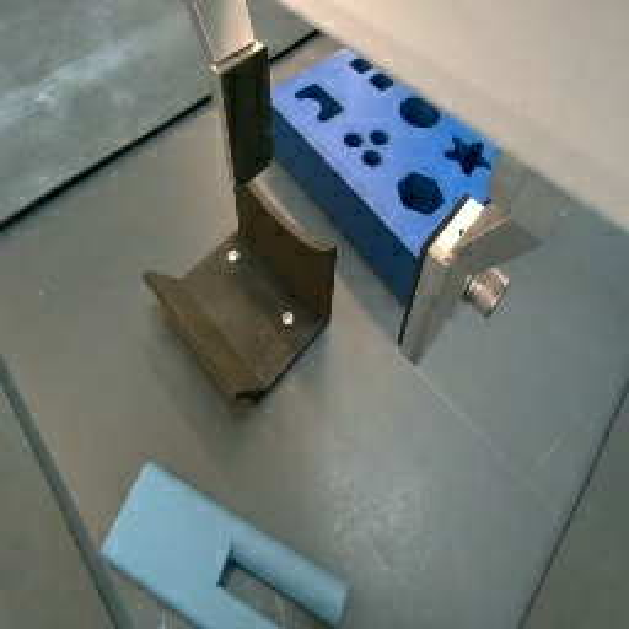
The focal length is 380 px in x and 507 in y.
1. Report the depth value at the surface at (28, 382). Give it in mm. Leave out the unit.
312
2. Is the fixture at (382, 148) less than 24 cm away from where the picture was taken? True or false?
false
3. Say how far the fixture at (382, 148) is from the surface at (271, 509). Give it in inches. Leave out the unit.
10.5
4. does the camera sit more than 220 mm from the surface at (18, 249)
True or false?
true
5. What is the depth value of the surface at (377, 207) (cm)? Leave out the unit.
33.7
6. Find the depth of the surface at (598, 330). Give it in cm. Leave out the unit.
34.5
